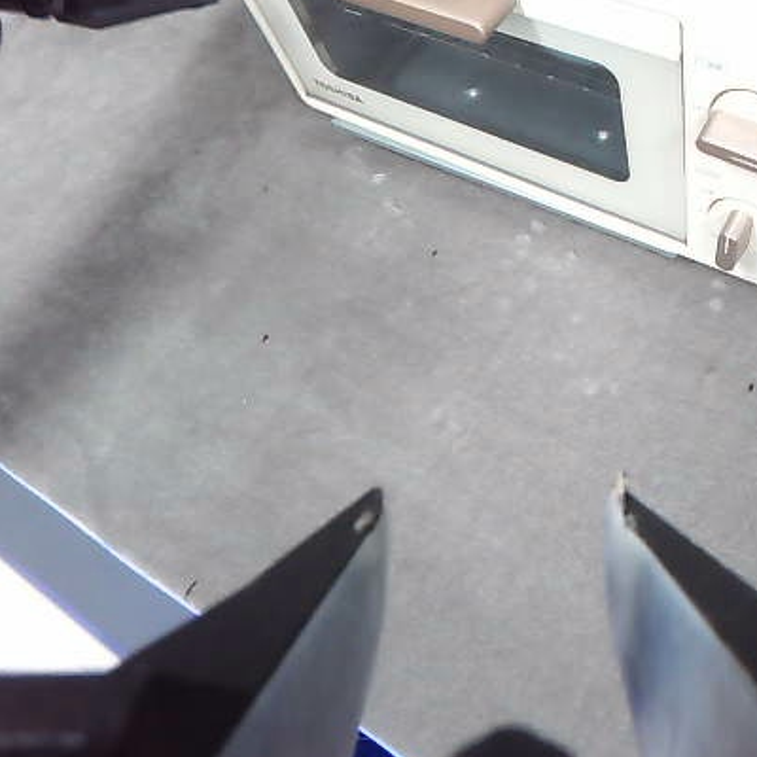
Compute the distance between the fingertips and the oven located at (634, 27).
Options: 276 millimeters | 193 millimeters
276 millimeters
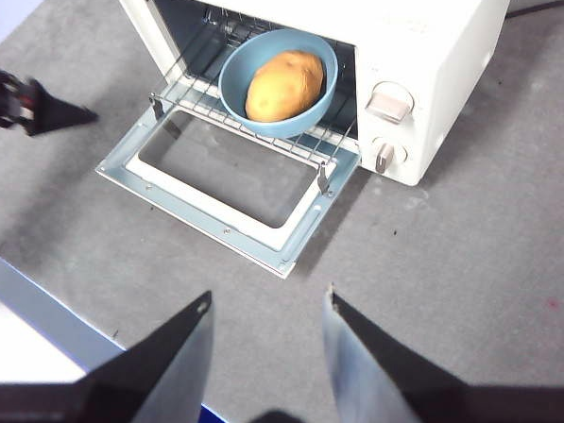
Compute the distance between the fingertips and the blue bowl located at (234, 77).
Options: 361 millimeters | 652 millimeters
361 millimeters
